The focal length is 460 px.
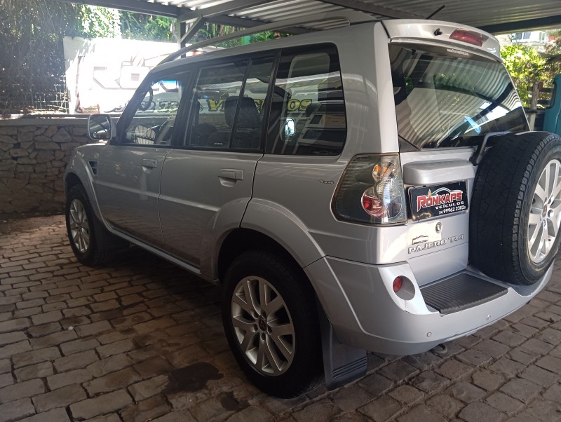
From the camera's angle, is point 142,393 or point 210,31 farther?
point 210,31

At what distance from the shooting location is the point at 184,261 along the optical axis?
11.3ft

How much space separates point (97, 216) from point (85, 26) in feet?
24.9

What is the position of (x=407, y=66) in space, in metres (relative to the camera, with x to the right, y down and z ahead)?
(0.64, -0.72, 2.30)

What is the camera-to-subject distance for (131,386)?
2787 millimetres

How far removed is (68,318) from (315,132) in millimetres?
2642

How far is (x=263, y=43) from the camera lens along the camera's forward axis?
2.81 m

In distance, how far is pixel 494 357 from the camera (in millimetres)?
3074

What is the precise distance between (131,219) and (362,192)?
2504 millimetres

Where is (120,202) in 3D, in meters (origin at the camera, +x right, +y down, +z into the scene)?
(-1.40, -0.08, 4.04)

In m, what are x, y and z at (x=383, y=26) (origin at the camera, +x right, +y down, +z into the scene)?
(0.50, -0.88, 2.21)

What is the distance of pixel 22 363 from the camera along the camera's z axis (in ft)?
10.0

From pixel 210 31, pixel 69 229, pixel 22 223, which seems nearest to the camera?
pixel 69 229

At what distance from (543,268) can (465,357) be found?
33.3 inches

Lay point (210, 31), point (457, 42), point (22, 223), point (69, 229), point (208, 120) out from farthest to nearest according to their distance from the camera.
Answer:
point (210, 31) > point (22, 223) > point (69, 229) > point (208, 120) > point (457, 42)

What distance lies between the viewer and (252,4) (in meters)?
5.73

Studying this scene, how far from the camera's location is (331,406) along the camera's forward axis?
8.52ft

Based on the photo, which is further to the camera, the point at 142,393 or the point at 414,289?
the point at 142,393

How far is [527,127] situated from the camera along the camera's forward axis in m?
3.15

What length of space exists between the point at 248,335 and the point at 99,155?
8.29 feet

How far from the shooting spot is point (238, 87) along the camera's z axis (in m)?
2.95

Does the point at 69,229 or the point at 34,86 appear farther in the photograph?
the point at 34,86

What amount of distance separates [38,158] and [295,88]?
249 inches
